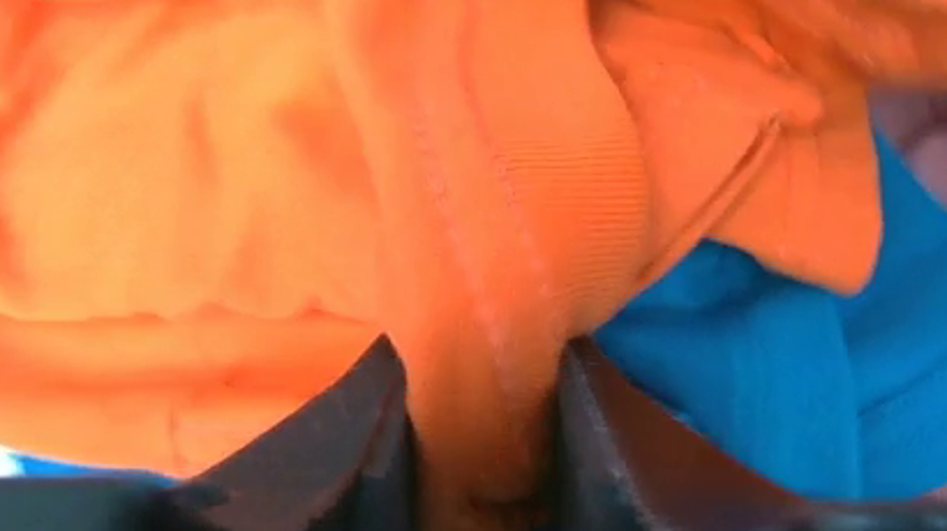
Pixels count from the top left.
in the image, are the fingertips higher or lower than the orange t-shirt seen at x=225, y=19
lower
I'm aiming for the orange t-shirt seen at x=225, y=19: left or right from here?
left
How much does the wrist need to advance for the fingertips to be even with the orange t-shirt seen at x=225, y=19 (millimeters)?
69 mm
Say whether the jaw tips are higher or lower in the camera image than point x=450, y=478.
higher
